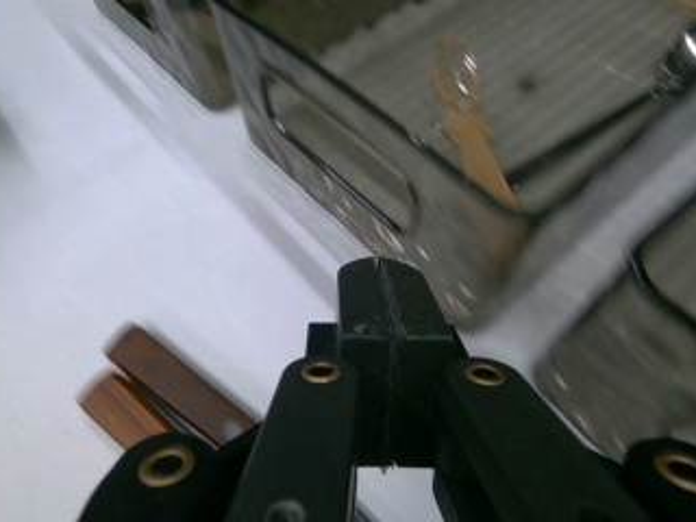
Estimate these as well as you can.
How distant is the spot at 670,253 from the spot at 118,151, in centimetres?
25.6
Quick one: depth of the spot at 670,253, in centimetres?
19.1
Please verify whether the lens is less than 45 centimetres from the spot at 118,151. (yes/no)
yes
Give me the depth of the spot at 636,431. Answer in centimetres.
13.8
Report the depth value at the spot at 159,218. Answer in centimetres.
21.4
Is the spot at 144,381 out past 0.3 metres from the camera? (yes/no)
no
